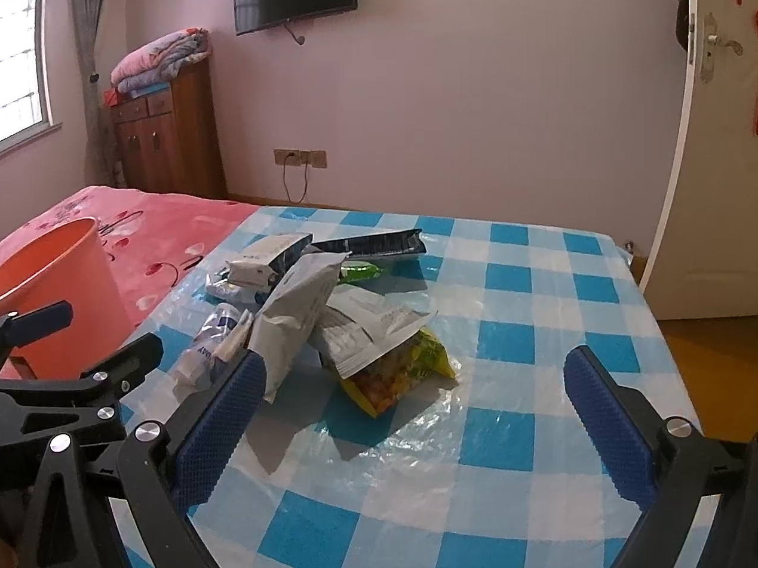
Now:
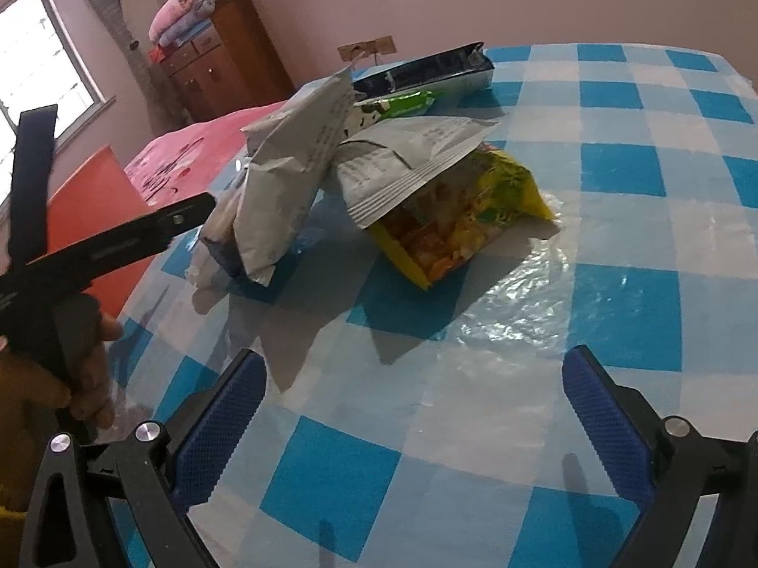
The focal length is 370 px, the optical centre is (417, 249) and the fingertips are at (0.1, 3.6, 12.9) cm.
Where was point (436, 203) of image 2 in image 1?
[383, 362]
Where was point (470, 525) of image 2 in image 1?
[408, 555]
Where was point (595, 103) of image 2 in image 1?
[496, 285]
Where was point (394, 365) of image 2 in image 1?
[350, 461]
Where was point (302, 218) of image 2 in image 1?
[293, 361]
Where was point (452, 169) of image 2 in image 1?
[399, 346]
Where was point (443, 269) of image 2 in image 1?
[385, 406]
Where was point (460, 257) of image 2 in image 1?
[396, 398]
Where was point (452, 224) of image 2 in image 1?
[392, 378]
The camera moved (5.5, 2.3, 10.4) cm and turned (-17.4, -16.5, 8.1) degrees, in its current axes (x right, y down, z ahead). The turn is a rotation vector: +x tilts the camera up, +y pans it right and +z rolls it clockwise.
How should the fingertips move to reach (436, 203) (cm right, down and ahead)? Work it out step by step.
Same point in image 1: (383, 362)
Lens distortion: small
Without the rotation = (383, 362) rotated by (17.4, 16.5, -8.1) degrees = (498, 243)
Parallax in x = 498 - 436 = 62 px
Pixels from centre = 498 - 417 = 81 px
Depth = (focal length * move right - pixels from centre * move ahead) / parallax = (370 * 5.5 - 81 * 10.4) / 62 = (2035 - 842.4) / 62 = 1192.6 / 62 = 19.2 cm
Right of the camera = (x - centre x) * depth / focal length = (436 - 417) * 19.2 / 370 = 1.0 cm
Down from the camera = (y - centre y) * depth / focal length = (203 - 249) * 19.2 / 370 = -2.4 cm
From the fingertips = (right, down, depth) - fingertips = (1.0, -2.4, 19.2) - (0.1, 3.6, 12.9) = (0.9, -6.0, 6.3) cm
Between the fingers? no
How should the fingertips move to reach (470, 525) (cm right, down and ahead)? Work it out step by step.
Same point in image 1: (408, 555)
Lens distortion: too large to triangulate
Estimated depth ~ 11.4 cm
Right of the camera ~ 2.1 cm
Down from the camera ~ 10.8 cm
From the fingertips = (right, down, depth) - fingertips = (2.1, 10.8, 11.4) - (0.1, 3.6, 12.9) = (2.0, 7.2, -1.5) cm
Between the fingers? no
